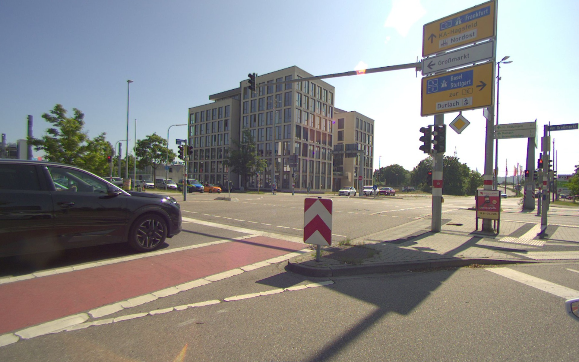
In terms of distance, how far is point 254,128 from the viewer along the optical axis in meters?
71.9

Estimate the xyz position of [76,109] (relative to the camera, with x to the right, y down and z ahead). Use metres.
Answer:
(-17.71, -5.86, 24.41)

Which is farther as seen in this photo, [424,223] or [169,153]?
[169,153]

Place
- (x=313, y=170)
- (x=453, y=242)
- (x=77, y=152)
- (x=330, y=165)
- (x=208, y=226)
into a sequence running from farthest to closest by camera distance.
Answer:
1. (x=330, y=165)
2. (x=313, y=170)
3. (x=77, y=152)
4. (x=208, y=226)
5. (x=453, y=242)

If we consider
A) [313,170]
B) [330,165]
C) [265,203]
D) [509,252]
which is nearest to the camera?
[509,252]

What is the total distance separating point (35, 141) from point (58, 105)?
10.3 feet

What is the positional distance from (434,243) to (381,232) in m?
1.71

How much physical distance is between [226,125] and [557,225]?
75.4 metres

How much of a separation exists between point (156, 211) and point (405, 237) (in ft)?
19.6

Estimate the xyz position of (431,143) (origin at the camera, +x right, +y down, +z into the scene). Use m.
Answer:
(4.37, -1.20, 9.27)

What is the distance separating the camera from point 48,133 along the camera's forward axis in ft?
74.5

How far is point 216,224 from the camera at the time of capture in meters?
9.30

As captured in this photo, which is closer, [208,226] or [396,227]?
[208,226]

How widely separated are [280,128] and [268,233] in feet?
197

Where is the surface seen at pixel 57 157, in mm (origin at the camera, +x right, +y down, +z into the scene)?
(-18250, -1950, 23152)

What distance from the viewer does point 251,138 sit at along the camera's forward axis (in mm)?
58476

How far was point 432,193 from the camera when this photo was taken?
937 centimetres

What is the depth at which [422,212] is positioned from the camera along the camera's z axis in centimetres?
1409

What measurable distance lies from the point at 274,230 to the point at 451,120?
19.9ft

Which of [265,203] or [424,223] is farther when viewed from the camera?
[265,203]

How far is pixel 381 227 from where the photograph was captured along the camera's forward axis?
9423 mm

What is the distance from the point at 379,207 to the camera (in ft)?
54.6

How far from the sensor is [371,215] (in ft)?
41.6
